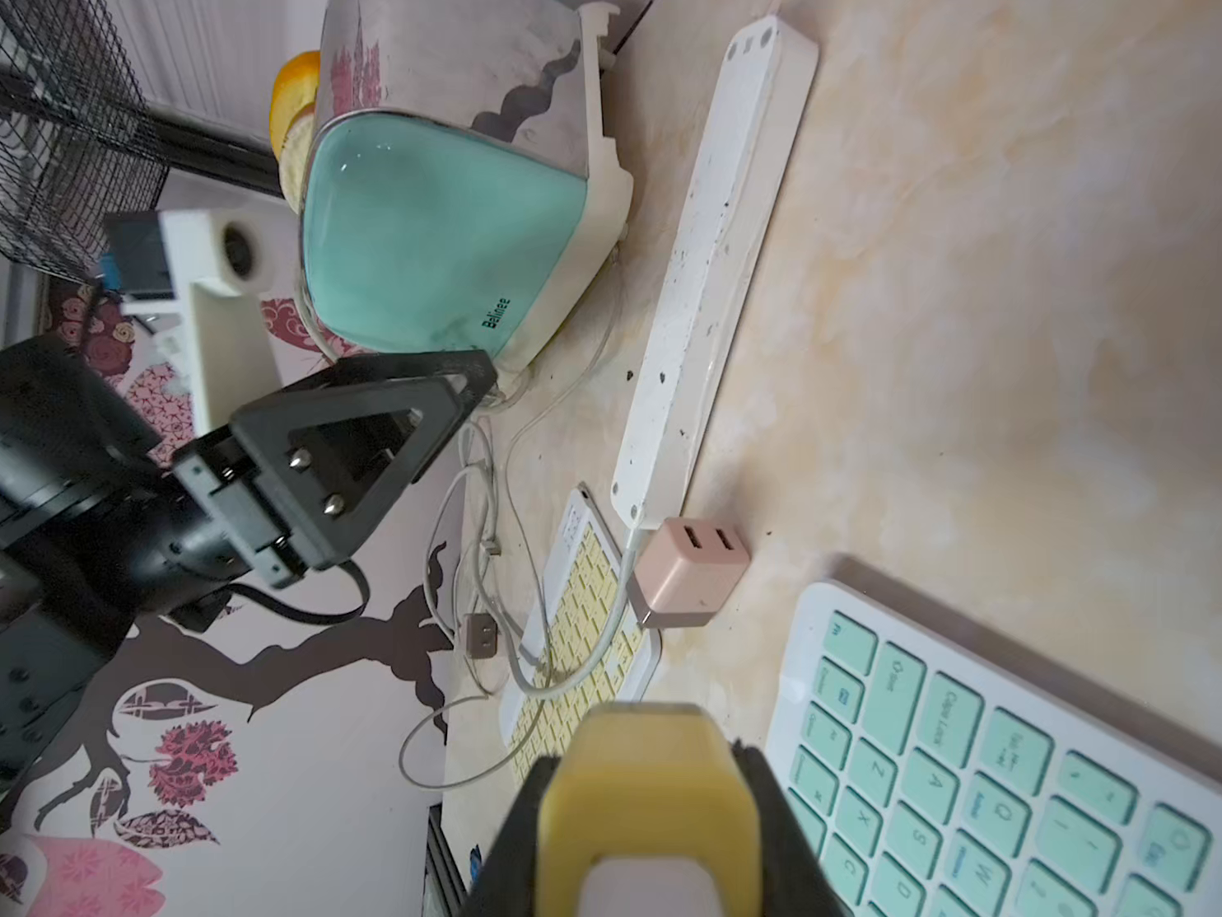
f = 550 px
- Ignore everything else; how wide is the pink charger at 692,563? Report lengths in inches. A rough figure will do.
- Probably around 2 in.
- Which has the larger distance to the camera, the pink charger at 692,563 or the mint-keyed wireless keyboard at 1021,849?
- That would be the pink charger.
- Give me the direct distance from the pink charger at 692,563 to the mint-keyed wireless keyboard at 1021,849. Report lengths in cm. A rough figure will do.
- Looks like 13 cm.
